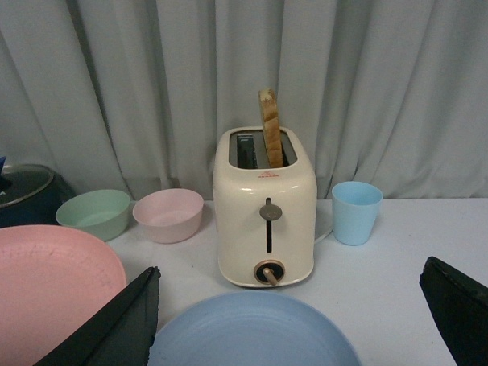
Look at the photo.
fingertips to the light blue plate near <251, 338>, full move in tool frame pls 8 mm to the left, 250 mm down, 157 mm forward
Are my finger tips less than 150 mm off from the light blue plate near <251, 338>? No
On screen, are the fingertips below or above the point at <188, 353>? Above
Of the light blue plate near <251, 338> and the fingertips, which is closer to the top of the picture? The fingertips
